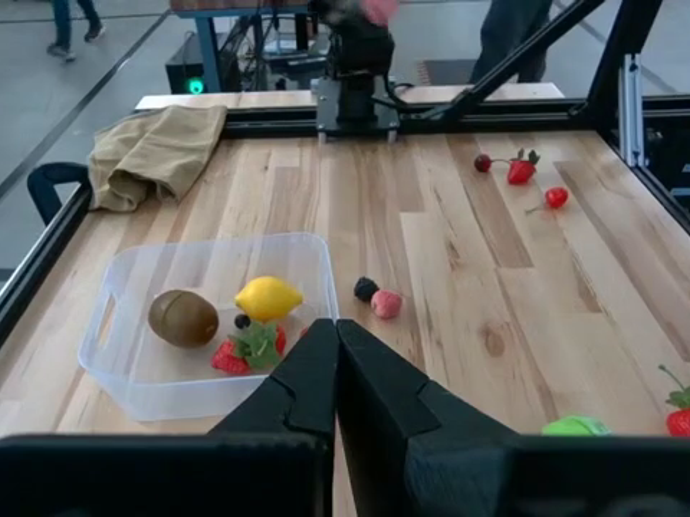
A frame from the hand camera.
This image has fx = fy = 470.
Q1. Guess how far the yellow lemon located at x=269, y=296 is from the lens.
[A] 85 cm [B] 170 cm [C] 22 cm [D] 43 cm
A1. [D]

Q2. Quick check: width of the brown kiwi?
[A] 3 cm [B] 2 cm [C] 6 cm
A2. [C]

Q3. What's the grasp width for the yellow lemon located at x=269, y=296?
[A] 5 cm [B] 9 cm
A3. [A]

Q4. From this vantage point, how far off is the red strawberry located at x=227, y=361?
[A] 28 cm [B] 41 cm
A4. [B]

